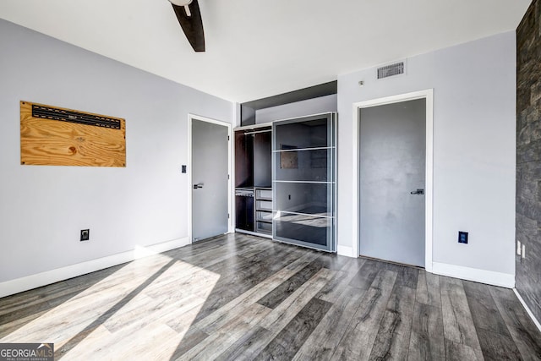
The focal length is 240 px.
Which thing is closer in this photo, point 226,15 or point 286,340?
point 286,340

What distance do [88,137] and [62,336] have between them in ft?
6.76

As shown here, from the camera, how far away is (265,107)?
5191mm

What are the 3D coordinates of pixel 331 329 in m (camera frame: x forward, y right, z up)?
(1.78, 0.46, -1.12)

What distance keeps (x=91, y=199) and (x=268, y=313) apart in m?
2.44

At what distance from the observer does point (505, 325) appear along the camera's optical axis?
1829mm

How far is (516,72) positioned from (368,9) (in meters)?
1.68

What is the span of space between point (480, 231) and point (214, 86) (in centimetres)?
407

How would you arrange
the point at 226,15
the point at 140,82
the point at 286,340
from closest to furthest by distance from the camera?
the point at 286,340 < the point at 226,15 < the point at 140,82

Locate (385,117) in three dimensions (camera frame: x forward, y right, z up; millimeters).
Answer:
(3150, 1523, 832)

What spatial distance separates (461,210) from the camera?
2.65m

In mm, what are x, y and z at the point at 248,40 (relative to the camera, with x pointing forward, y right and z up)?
(2572, -243, 1523)

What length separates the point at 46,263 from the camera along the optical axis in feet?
8.21

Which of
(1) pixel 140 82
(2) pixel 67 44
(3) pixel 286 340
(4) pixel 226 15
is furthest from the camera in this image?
(1) pixel 140 82

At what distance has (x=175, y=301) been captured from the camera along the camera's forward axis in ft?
7.20

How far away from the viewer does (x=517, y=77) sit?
2.34 m

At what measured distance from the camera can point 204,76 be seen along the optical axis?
3533 millimetres

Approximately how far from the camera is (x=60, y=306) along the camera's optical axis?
2.10m

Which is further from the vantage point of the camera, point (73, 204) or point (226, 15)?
point (73, 204)

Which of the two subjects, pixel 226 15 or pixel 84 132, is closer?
pixel 226 15

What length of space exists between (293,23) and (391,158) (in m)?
2.01

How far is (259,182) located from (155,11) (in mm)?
2982

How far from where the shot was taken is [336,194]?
11.4ft
